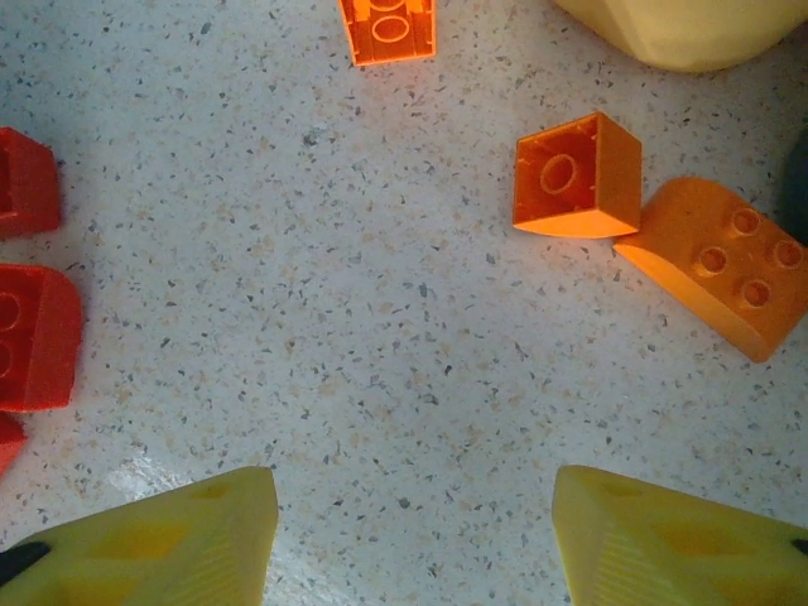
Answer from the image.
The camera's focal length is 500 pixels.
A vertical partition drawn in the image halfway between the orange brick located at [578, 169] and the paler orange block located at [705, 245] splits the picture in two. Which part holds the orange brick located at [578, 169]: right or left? left
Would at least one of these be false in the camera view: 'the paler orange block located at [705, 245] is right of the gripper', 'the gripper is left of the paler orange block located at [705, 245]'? no
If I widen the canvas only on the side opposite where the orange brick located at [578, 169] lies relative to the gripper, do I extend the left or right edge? left
